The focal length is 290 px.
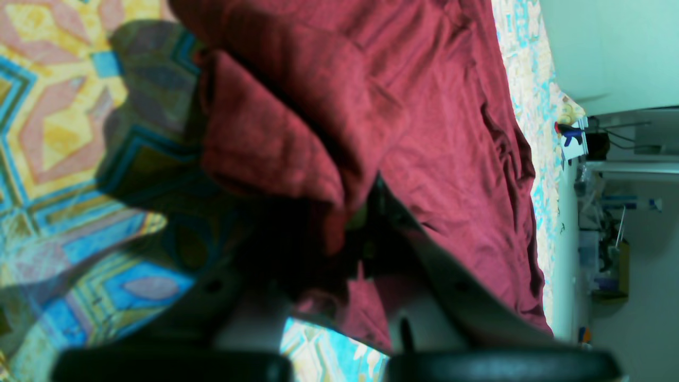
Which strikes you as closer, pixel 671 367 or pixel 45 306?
pixel 45 306

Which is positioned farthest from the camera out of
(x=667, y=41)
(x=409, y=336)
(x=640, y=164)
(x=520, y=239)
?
(x=640, y=164)

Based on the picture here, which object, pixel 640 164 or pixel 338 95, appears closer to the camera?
pixel 338 95

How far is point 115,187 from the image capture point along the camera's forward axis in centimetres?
9.4

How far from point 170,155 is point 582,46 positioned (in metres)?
0.914

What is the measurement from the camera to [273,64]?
0.274 feet

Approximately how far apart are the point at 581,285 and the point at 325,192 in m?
1.399

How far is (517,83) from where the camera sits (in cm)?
48.1

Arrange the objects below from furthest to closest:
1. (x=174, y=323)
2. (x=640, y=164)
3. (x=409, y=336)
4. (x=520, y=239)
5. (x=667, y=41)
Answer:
(x=640, y=164)
(x=667, y=41)
(x=520, y=239)
(x=409, y=336)
(x=174, y=323)

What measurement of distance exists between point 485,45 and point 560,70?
60.3 centimetres

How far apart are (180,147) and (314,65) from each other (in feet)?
0.204

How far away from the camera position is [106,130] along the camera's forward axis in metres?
0.094

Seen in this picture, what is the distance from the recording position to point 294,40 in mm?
83

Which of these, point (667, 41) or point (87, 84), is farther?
point (667, 41)

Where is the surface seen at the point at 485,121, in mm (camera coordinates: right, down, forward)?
(165, -85, 337)

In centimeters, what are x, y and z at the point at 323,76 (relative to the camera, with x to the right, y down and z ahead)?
(-0.6, -3.4, 8.4)

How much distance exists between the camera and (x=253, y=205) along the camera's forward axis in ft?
0.387

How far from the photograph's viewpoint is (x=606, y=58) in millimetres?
684

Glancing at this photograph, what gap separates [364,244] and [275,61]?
65 millimetres

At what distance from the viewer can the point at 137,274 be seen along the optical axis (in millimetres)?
97

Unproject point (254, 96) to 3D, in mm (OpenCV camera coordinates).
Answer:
(-26, -29, 84)

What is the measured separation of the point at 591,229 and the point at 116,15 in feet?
4.868

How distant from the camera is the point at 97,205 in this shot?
0.091 meters
